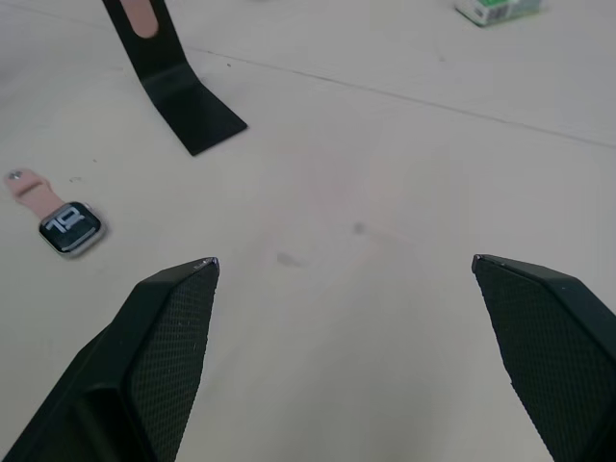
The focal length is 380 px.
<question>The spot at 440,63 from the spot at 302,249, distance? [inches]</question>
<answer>9.6</answer>
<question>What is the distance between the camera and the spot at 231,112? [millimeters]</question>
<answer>335</answer>
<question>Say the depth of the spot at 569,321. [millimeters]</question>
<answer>66</answer>
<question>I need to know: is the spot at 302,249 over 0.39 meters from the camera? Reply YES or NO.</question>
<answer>NO.</answer>
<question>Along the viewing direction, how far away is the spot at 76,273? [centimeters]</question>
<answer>24.6</answer>
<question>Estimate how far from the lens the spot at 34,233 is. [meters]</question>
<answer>0.270</answer>
